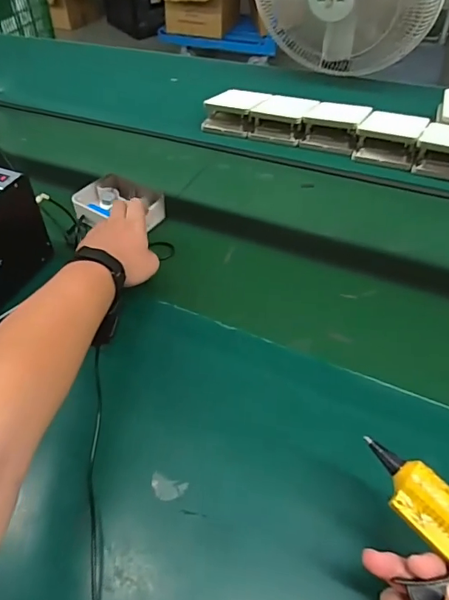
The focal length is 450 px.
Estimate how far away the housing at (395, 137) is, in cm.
80.8
